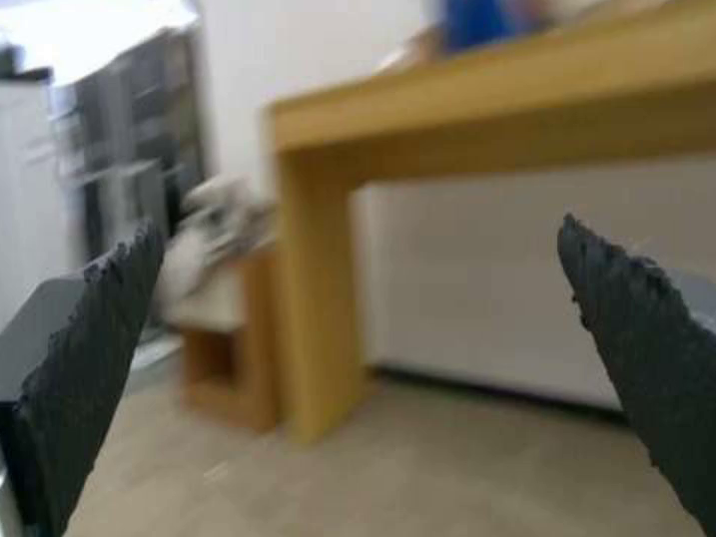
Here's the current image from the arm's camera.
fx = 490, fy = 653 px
How far away from the viewer does the point at x=607, y=35 sit? Measure in feet. Leave out the unit.

3.1

Is it the point at x=440, y=81 or the point at x=576, y=462 that's farther from the camera?

point at x=576, y=462

How far from the camera would you say the point at x=295, y=442 is? Measure in feet. Leave out the unit.

5.1

